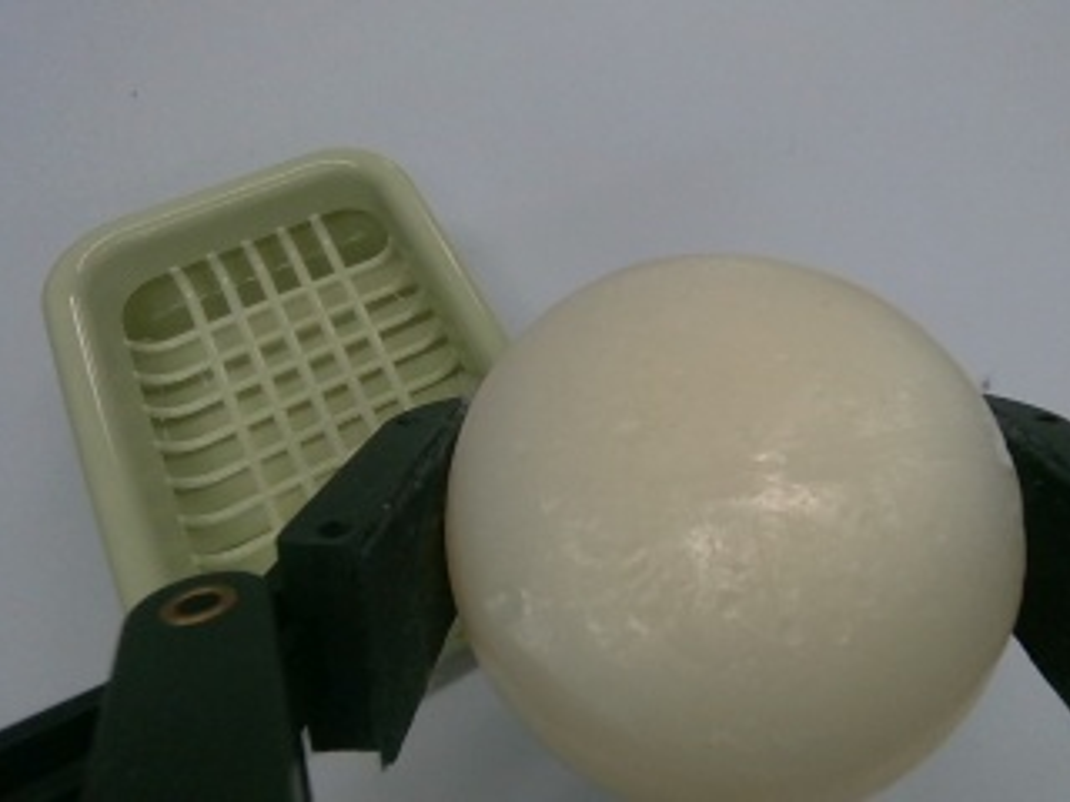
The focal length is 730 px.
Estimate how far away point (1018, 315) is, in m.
0.21
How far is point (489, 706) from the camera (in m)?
0.15
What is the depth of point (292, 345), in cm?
17.5
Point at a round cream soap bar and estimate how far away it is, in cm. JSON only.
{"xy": [737, 543], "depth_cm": 6.8}
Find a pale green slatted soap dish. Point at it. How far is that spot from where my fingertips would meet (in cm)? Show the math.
Where the fingertips would meet: pixel (704, 449), depth ≈ 11.4 cm
Pale green slatted soap dish: pixel (269, 312), depth ≈ 17.9 cm
Ahead = object depth - fingertip depth = 17.9 - 11.4 = 6.5 cm
Right of the fingertips ≈ -10.2 cm
Down from the fingertips ≈ -3.0 cm
Total distance = √(ahead² + right² + down²) = √(6.5² + (-10.2)² + (-3.0)²) = 12.5 cm
